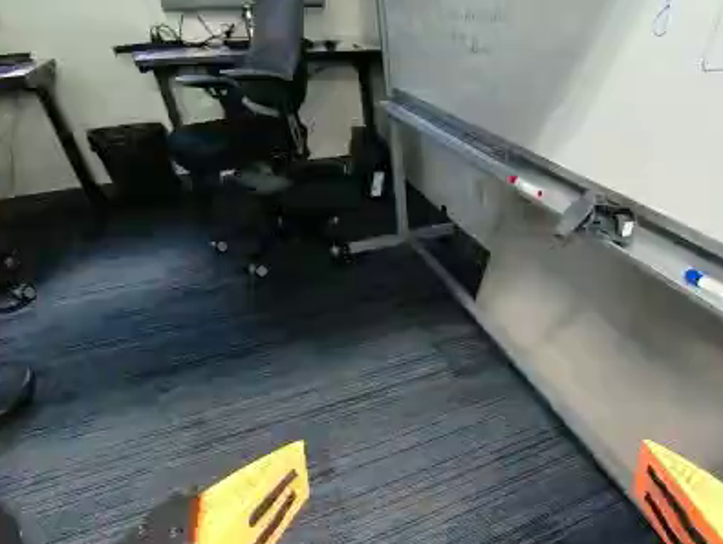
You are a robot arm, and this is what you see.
1. Depth reading at point (110,178)? Reply in plain English.
Point (110,178) appears at a camera distance of 3.0 m.
2. From this vantage point, how far off is point (484,328)? Reply in plain English.
Point (484,328) lies at roughly 1.5 m from the camera.
3. Between point (121,222) and the desk seen at (182,59), what's the distance? Reply in plain English.
Between point (121,222) and the desk seen at (182,59), the distance is 0.9 m.
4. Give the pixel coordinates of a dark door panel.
I can't see the dark door panel here.
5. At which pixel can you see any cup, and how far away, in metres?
No cup in view, so I can't say.
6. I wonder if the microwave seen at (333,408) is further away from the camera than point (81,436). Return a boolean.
I can't see the microwave here.
